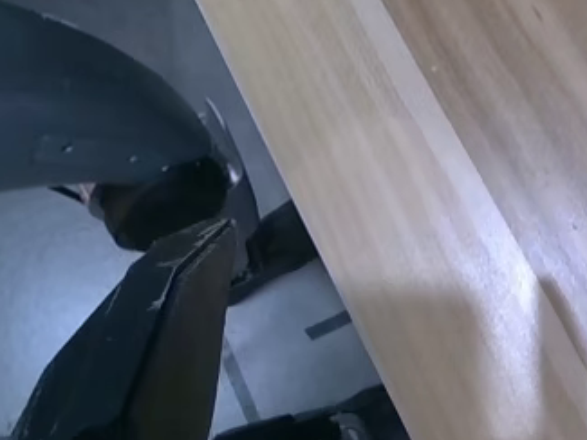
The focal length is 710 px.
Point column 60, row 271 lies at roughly 91 cm from the camera.
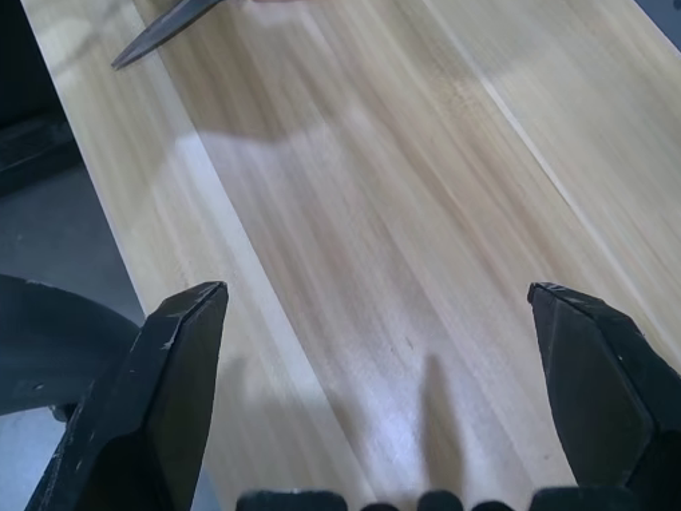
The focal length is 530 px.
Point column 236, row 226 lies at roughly 24 cm from the camera.
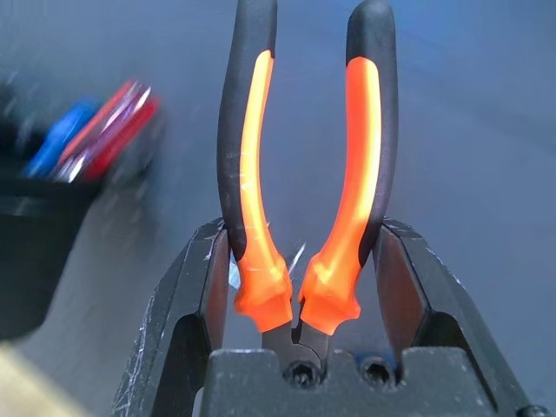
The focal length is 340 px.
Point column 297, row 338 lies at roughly 13 cm from the camera.
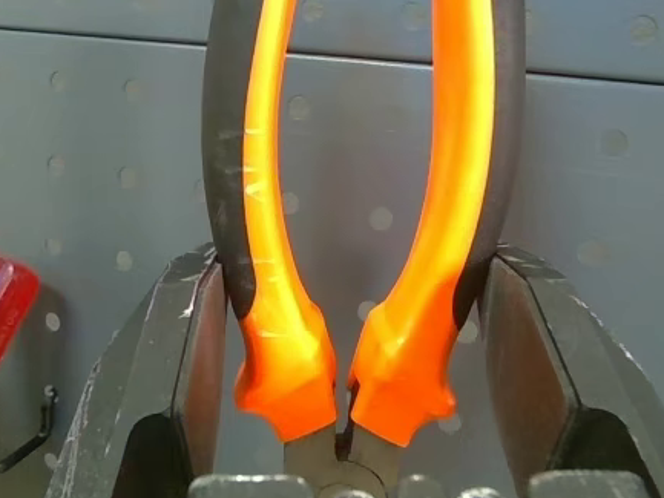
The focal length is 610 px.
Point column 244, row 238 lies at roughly 12 cm from the camera.
